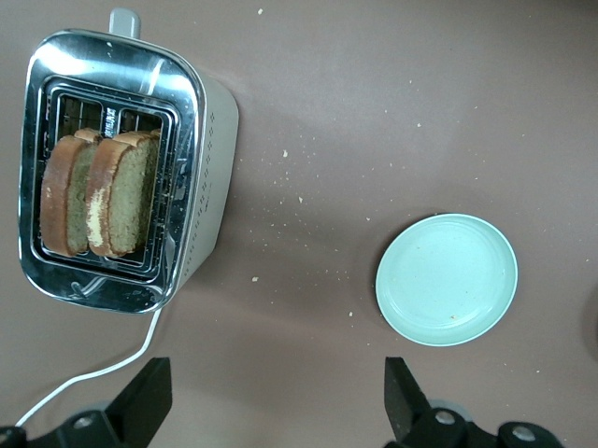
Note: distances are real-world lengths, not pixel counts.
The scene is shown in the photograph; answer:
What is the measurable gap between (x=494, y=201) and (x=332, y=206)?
0.741 ft

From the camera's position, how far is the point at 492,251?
0.507 meters

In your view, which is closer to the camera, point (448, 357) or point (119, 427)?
point (119, 427)

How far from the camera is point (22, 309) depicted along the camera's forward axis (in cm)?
54.5

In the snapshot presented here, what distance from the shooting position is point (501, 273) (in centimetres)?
51.3

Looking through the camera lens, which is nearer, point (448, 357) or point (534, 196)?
point (534, 196)

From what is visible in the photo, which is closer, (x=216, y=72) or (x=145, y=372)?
(x=145, y=372)

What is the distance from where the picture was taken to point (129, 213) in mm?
311

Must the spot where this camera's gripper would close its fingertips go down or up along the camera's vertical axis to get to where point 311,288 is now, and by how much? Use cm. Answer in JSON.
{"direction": "down", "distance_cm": 2.7}

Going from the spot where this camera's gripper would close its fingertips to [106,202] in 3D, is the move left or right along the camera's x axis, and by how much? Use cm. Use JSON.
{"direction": "left", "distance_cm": 13.7}

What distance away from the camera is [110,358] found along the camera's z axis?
0.563 metres

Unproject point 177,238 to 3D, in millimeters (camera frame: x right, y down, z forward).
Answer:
(-114, 10, 333)

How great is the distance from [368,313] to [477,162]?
26.2 centimetres

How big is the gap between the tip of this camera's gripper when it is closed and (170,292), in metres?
0.219

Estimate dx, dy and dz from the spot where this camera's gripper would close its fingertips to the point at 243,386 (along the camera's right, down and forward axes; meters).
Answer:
(-0.083, 0.191, 0.409)

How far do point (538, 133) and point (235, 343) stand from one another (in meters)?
0.520

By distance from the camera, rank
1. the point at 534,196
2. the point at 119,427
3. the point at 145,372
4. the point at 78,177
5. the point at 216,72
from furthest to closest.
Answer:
the point at 534,196 → the point at 216,72 → the point at 78,177 → the point at 145,372 → the point at 119,427

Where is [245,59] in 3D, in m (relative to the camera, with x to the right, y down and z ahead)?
(-0.073, -0.216, 0.461)

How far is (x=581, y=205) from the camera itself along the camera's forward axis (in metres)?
0.500

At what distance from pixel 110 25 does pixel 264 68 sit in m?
0.185

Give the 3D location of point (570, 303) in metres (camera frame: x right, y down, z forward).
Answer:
(0.400, 0.113, 0.535)

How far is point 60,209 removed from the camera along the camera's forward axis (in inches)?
10.80

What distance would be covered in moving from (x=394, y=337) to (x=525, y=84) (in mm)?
392

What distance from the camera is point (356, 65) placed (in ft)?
1.513

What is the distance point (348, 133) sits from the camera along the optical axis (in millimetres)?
481

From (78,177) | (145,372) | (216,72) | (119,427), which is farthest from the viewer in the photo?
(216,72)

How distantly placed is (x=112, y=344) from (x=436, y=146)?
0.562 metres
